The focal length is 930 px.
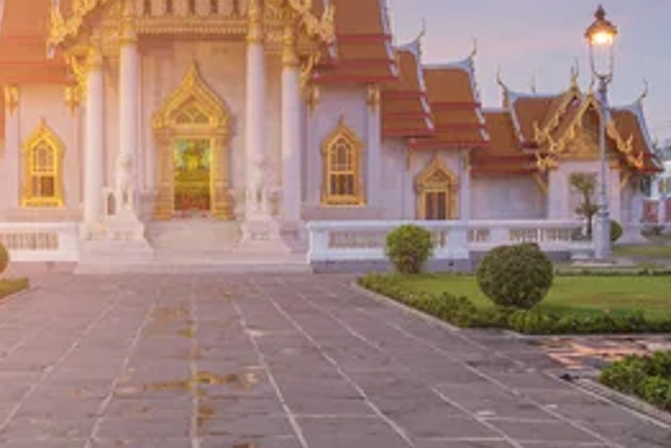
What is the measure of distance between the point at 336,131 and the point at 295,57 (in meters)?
4.01

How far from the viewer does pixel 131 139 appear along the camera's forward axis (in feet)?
97.6

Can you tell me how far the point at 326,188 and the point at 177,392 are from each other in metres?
25.9

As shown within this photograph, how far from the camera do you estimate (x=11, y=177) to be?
32868mm

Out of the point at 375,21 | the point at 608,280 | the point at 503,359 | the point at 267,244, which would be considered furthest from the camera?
the point at 375,21

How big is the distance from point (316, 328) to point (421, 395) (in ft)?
17.2

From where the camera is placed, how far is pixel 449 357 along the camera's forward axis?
12025mm

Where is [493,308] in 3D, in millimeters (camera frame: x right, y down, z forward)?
(2480, 1359, 15564)

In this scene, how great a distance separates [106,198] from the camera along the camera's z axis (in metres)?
29.9

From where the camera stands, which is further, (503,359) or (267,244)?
(267,244)

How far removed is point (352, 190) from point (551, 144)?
1112 cm

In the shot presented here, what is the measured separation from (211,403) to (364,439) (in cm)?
179

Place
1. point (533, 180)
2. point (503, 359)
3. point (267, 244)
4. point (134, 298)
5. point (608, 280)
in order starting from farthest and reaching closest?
1. point (533, 180)
2. point (267, 244)
3. point (608, 280)
4. point (134, 298)
5. point (503, 359)

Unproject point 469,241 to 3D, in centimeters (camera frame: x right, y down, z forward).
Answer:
(435, 59, 3192)

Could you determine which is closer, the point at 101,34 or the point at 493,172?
the point at 101,34

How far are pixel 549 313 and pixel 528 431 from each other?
25.4 feet

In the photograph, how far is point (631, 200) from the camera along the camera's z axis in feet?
160

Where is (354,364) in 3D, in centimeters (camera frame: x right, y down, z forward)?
(21, 167, 1122)

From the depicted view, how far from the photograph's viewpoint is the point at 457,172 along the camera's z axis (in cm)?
3971

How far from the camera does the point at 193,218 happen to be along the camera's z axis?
31.4 meters

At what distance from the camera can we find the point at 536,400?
30.8ft

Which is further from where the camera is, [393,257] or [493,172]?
[493,172]

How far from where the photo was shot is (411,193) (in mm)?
38960
